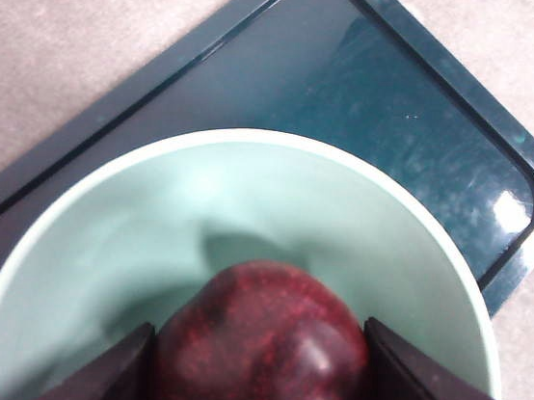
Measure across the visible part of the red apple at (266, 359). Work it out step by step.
True size ≈ 5.1 cm
Opposite edges: (153, 359), (368, 359)
Size in the image = 368 - 153 = 215 px
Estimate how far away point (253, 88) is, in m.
0.178
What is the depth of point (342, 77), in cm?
18.5
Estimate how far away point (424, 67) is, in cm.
19.1
